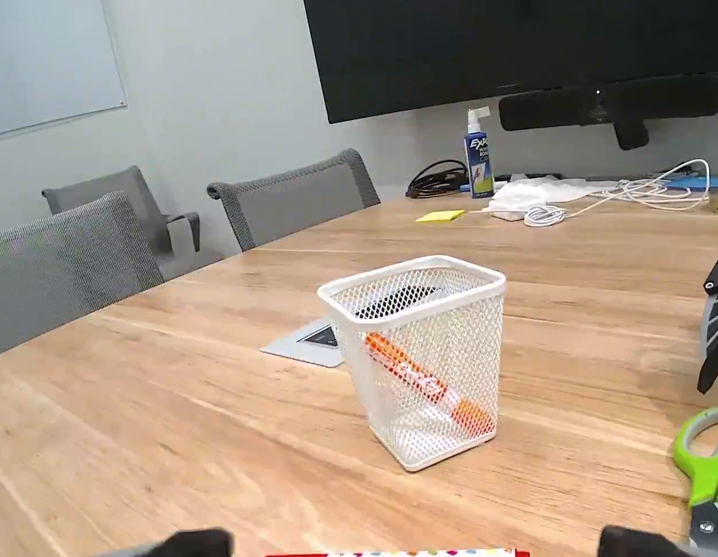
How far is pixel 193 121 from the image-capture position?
2334mm

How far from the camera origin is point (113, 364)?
2.181 ft

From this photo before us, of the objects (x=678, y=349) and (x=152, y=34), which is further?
(x=152, y=34)

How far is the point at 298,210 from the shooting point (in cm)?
135.3

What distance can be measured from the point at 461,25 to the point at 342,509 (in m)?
1.215

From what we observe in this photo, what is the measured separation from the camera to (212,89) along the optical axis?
2.175 metres

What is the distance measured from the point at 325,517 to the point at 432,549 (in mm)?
74

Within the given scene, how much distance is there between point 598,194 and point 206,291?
748mm

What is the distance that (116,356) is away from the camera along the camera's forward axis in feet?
2.257

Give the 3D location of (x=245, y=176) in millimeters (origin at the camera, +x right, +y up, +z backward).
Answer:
(-427, 392, -2214)

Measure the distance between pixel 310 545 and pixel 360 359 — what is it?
0.364 ft

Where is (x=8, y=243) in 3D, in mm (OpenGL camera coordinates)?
(-647, 78, -1035)

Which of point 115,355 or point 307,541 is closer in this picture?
point 307,541

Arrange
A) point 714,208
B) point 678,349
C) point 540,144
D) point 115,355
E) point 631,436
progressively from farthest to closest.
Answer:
1. point 540,144
2. point 714,208
3. point 115,355
4. point 678,349
5. point 631,436

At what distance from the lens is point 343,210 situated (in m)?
1.443

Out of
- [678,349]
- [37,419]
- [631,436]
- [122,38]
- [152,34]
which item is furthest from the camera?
[122,38]

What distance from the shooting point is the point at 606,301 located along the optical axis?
0.551 meters

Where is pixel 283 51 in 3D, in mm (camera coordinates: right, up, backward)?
(-240, 720, -1861)

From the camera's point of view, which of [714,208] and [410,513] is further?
[714,208]

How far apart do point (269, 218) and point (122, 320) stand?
1.653 ft

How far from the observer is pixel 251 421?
45.5cm

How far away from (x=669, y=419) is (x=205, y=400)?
0.391 meters

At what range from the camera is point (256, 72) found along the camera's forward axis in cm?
197.3
